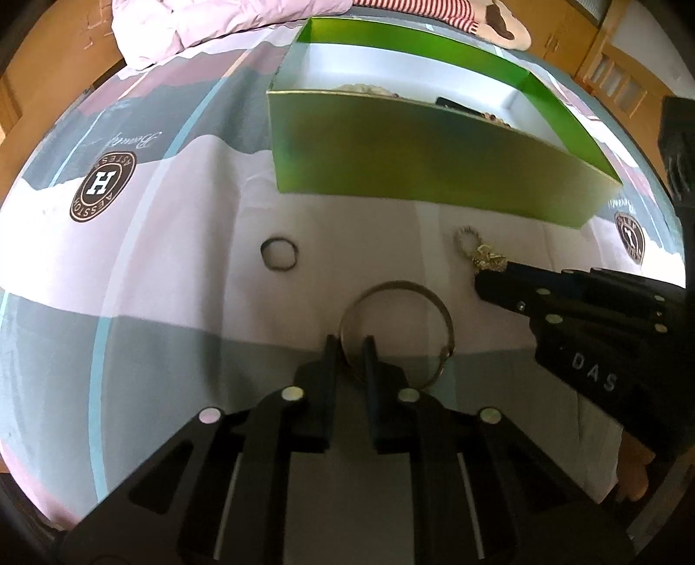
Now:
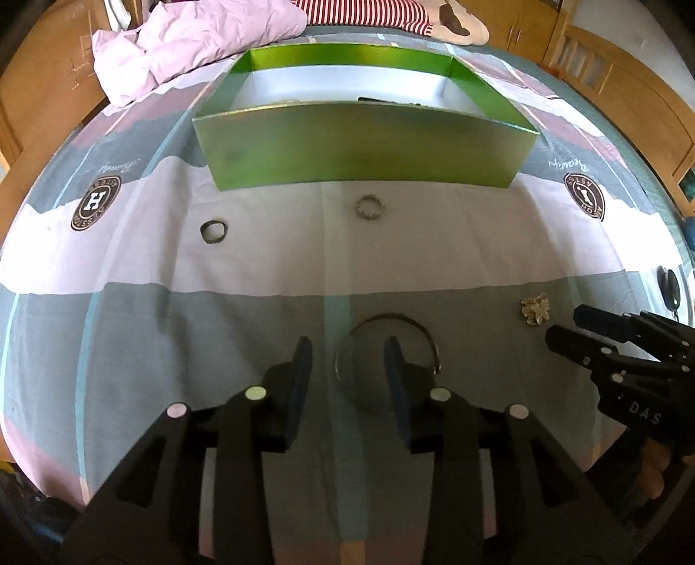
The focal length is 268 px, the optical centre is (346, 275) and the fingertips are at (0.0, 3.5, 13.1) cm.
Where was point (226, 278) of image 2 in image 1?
[303, 328]
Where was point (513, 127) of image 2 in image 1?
[598, 172]
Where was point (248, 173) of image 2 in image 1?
[319, 174]
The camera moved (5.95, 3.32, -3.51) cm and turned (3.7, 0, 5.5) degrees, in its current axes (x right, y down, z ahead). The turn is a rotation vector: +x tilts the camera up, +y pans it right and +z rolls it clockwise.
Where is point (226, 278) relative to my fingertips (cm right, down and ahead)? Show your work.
In image 1: (303, 328)
Lens distortion: too large to triangulate
Depth ≈ 16.1 cm
Right of the camera ≈ -7.8 cm
Down from the camera ≈ 0.2 cm
Offset = (right, down, depth) - fingertips = (-7.8, 0.2, 16.1) - (0.0, 3.5, 13.1) = (-7.8, -3.3, 3.0) cm
If I closed now, would that point be between the fingertips? no
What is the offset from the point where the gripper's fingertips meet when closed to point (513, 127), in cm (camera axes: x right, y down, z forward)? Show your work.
In image 1: (598, 172)
Lens distortion: too large to triangulate
Depth ≈ 15.8 cm
Right of the camera ≈ 13.3 cm
Down from the camera ≈ -11.8 cm
Offset = (right, down, depth) - fingertips = (13.3, -11.8, 15.8) - (0.0, 3.5, 13.1) = (13.3, -15.3, 2.7) cm
If I closed now, would that point be between the fingertips? no
